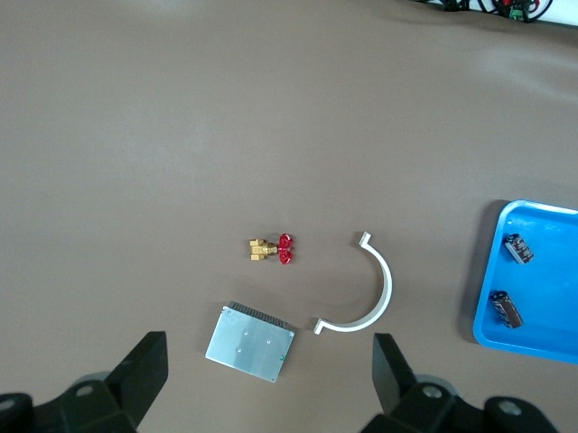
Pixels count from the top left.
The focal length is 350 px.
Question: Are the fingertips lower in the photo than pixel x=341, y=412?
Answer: no

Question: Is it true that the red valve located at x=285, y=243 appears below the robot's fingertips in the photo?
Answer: no

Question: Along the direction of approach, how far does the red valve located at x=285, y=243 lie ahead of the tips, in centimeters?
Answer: 42.1

